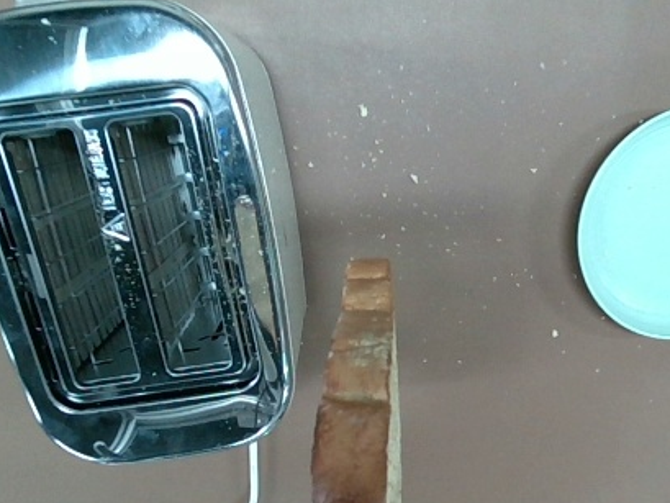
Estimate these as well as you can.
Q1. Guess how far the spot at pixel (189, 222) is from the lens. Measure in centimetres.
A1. 34.6 cm

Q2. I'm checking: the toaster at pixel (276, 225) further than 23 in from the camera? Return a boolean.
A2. false

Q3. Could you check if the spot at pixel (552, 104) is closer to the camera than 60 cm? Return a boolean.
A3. true

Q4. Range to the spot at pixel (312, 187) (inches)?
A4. 20.4 in

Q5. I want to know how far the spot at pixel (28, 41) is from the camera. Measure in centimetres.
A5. 31.8 cm

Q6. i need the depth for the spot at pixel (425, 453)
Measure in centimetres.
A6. 57.6 cm

